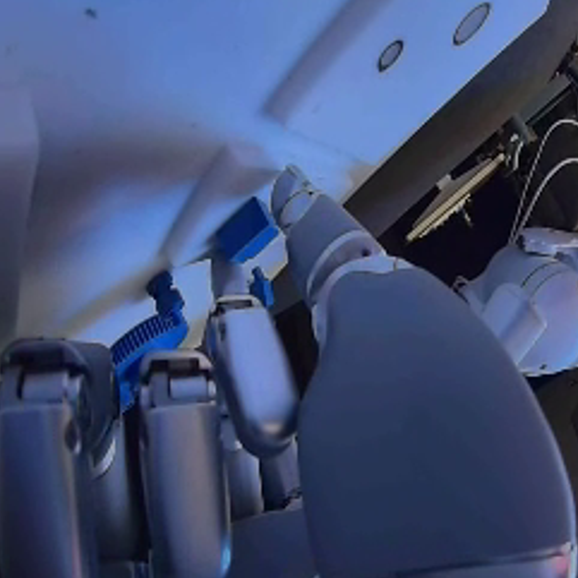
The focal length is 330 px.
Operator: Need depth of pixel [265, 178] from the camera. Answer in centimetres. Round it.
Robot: Approximately 13 centimetres
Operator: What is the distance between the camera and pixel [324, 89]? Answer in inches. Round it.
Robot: Approximately 4 inches
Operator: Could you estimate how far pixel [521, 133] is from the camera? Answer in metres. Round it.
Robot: Approximately 0.96 metres
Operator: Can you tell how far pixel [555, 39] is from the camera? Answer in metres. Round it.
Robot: Approximately 0.24 metres
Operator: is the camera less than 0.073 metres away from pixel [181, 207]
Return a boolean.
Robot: False
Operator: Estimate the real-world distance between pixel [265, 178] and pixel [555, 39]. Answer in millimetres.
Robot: Approximately 363 millimetres
